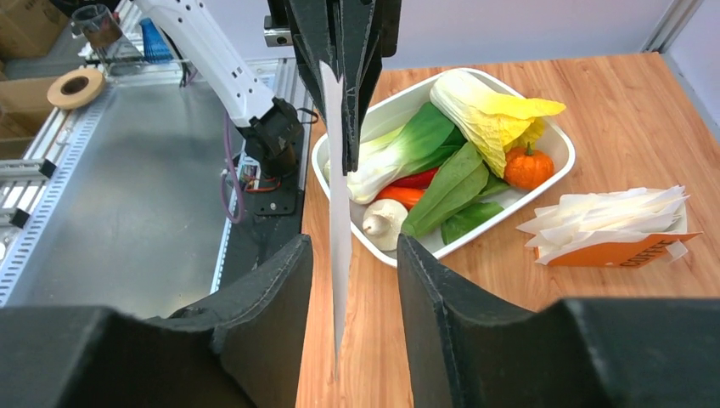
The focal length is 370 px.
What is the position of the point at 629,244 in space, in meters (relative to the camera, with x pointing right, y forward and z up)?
(0.342, 0.451, -0.053)

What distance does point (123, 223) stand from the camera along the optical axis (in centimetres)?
63.7

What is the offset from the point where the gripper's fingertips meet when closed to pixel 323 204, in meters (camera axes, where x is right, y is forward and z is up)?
(-0.049, 0.475, 0.014)

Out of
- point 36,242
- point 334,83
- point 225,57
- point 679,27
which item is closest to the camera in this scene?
point 334,83

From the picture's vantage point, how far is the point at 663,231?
43.2 centimetres

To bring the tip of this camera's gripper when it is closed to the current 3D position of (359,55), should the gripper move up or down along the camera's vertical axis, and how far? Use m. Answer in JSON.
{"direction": "up", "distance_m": 0.086}

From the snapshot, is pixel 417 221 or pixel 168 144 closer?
pixel 417 221

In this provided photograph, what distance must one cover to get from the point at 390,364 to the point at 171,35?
1.665 feet

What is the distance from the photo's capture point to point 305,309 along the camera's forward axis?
0.427 ft

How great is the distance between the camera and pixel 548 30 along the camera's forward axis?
753mm

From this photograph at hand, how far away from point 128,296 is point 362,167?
41.6cm

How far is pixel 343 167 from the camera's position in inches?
7.15

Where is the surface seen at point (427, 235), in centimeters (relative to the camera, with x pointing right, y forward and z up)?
(10.7, 54.9, -5.0)

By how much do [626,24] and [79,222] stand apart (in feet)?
3.702

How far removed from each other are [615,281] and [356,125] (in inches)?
20.42

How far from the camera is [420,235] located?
1.644 feet

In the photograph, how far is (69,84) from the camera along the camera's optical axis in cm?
81.9

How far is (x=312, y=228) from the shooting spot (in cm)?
60.2

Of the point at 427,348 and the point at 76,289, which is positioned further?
the point at 76,289

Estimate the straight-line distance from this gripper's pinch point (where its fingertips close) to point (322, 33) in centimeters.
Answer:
9.7

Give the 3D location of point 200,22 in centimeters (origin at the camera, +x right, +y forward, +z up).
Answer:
(-19.3, 44.9, 22.3)

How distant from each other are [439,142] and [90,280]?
60.4cm

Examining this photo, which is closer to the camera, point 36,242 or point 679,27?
point 36,242

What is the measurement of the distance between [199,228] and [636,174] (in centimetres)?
73.6

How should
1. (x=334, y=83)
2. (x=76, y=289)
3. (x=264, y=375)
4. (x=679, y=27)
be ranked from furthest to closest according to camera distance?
(x=679, y=27), (x=76, y=289), (x=334, y=83), (x=264, y=375)

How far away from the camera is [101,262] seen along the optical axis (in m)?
0.600

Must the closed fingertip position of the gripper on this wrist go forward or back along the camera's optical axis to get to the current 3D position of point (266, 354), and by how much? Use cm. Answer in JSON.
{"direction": "back", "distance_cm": 7.2}
